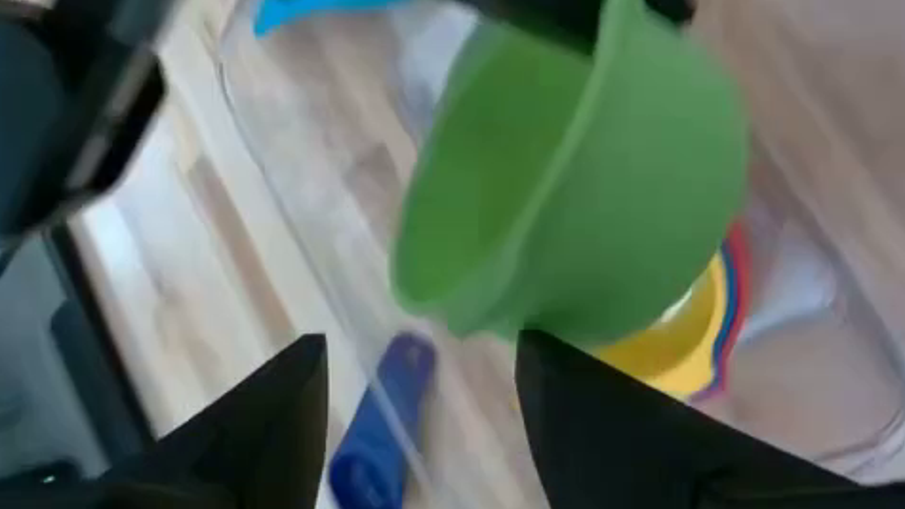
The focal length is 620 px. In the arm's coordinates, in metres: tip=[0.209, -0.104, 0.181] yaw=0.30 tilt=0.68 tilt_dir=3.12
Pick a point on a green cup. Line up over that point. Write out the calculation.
Green cup: pixel (578, 189)
Where the gripper would land: (672, 241)
Error right in the image ~ 0.025 m (as if seen from straight overhead; perspective puts the point's pixel left of the landing spot)
Error up in the image ~ 0.031 m
Image right, in the arm's axes = (cos(yaw), sin(yaw)) = (cos(0.30), sin(0.30)) = (0.955, 0.296)
Image up, in the arm's axes = (-sin(yaw), cos(yaw)) = (-0.296, 0.955)
Move = error right * image right + error up * image up = 0.025 * (0.955, 0.296) + 0.031 * (-0.296, 0.955) = (0.015, 0.037) m
Goal = tip + move = (0.209, -0.104) + (0.015, 0.037) = (0.224, -0.067) m
Distance to move = sqrt(0.015**2 + 0.037**2) = 0.040 m
Lined up before moving (within 0.02 m)? 0.040 >= 0.02, so no
